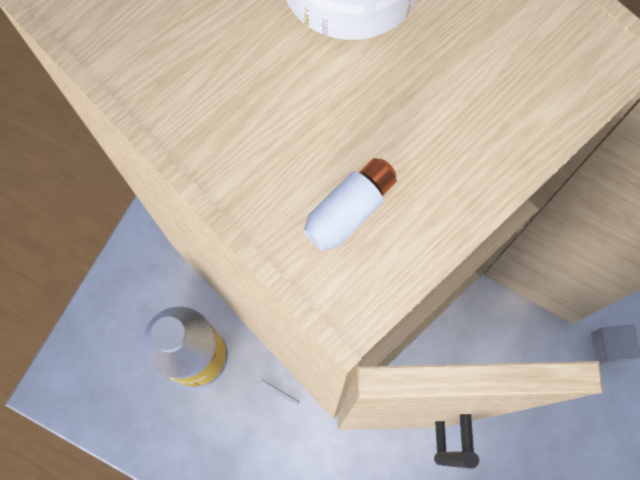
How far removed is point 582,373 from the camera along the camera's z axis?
352mm

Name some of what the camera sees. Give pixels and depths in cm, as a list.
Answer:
- cube [615,344]: 81.4 cm

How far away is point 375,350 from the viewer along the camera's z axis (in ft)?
1.96

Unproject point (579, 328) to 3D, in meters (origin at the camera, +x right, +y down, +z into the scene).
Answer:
(0.285, 0.097, 0.854)

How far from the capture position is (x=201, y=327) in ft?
2.38

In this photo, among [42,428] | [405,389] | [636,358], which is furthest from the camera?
[42,428]

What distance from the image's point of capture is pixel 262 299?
433 mm

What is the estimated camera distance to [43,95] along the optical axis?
5.535 ft

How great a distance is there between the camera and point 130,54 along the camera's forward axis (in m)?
0.40

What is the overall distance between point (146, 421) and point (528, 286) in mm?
429

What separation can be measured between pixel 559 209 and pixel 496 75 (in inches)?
9.97

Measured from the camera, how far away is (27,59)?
171.0cm

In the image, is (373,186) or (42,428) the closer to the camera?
(373,186)

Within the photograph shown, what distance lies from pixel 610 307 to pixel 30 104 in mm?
1306

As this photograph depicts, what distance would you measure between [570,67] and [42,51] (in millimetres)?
271

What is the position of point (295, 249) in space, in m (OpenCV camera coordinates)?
(-0.012, 0.004, 0.368)

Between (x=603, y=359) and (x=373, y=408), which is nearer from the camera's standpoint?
(x=373, y=408)

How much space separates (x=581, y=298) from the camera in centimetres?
76.8
